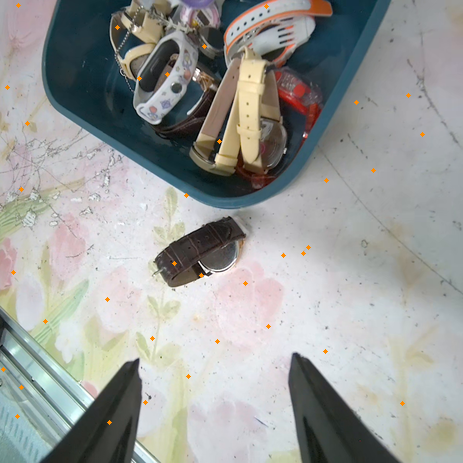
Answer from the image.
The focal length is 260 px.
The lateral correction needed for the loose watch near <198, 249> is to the left.
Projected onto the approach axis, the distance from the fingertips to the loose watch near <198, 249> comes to 8.4 centimetres.
